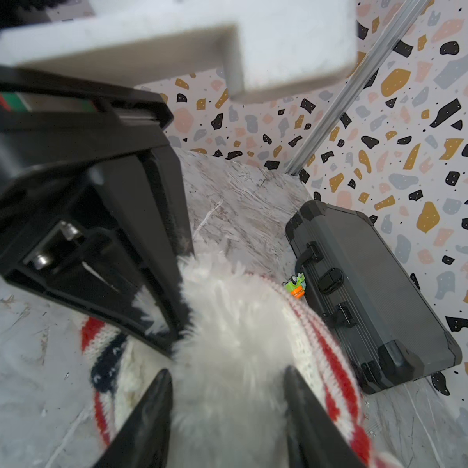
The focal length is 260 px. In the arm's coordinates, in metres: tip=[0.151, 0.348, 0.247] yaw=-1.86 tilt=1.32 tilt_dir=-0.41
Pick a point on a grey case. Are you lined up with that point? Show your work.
Grey case: pixel (396, 342)
Where the gripper would land if lowered vertically: (225, 381)
Offset right in the picture ≈ 0.345 m
Offset up in the picture ≈ 0.145 m
Picture right, in the arm's axes = (cos(yaw), sin(yaw)) = (cos(-1.86), sin(-1.86)) = (-0.285, -0.958)
Picture up, in the arm's axes = (-sin(yaw), cos(yaw)) = (0.958, -0.285)
Move = offset right × picture right + offset up × picture up = 0.345 × (-0.285, -0.958) + 0.145 × (0.958, -0.285) = (0.041, -0.372) m
New position = tip + move = (0.151, 0.348) + (0.041, -0.372) = (0.192, -0.024) m
Length of the move = √(0.041² + (-0.372)²) = 0.374 m
Lined up (within 0.02 m)? 0.374 ≥ 0.02, so no
